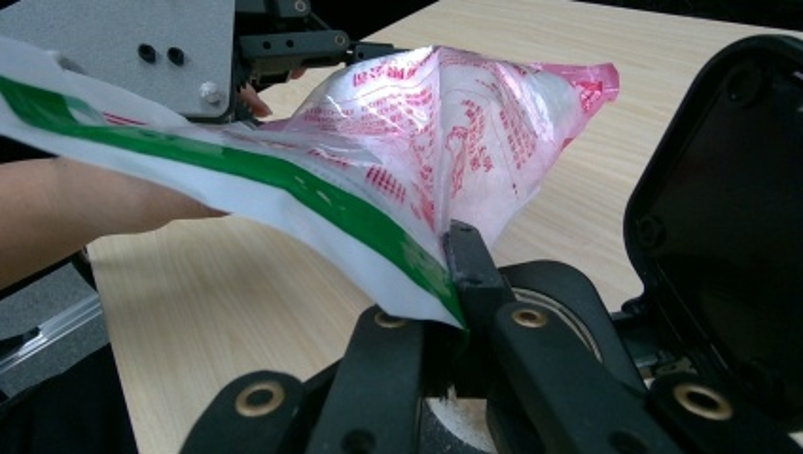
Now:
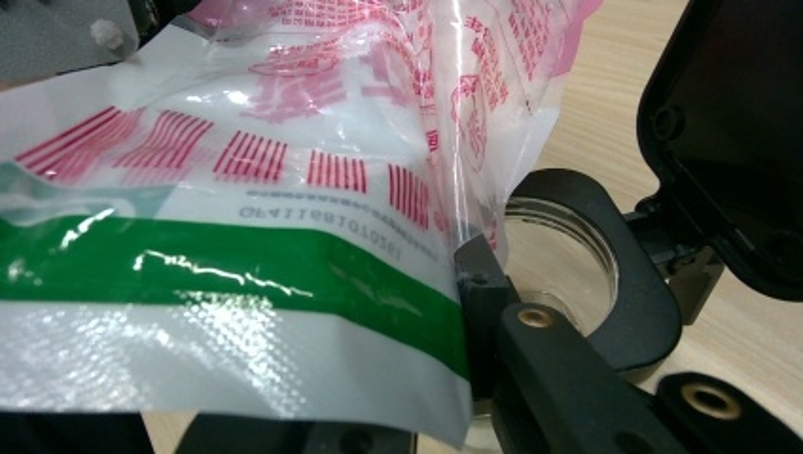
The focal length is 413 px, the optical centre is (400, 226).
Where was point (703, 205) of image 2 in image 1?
[682, 315]
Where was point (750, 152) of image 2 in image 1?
[722, 276]
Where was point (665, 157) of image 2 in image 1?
[649, 263]
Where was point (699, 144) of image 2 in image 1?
[678, 257]
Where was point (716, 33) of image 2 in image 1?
[690, 162]
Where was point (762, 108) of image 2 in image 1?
[730, 240]
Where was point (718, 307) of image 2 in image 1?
hidden
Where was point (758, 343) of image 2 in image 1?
hidden
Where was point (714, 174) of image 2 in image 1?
[692, 289]
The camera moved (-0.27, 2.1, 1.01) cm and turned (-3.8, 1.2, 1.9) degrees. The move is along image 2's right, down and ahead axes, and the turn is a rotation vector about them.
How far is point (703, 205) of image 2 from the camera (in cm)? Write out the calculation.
In image 1: (682, 315)
Lens distortion: small
Corrected for the turn = (682, 315) rotated by (3.8, -1.2, -1.9) degrees = (669, 277)
Shift in y = 277 - 205 = 72 px
Pixels from centre = 277 - 226 = 51 px
Depth = (focal length * move down - pixels from centre * move ahead) / shift = (413 * 2.1 - 51 * 1.01) / 72 = (867.3 - 51.51) / 72 = 815.79 / 72 = 11.3 cm
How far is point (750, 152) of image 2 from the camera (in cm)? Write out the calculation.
In image 1: (722, 276)
Lens distortion: small
Corrected for the turn = (722, 276) rotated by (3.8, -1.2, -1.9) degrees = (708, 238)
Shift in y = 238 - 152 = 86 px
Pixels from centre = 238 - 226 = 12 px
Depth = (focal length * move down - pixels from centre * move ahead) / shift = (413 * 2.1 - 12 * 1.01) / 86 = (867.3 - 12.12) / 86 = 855.18 / 86 = 9.9 cm
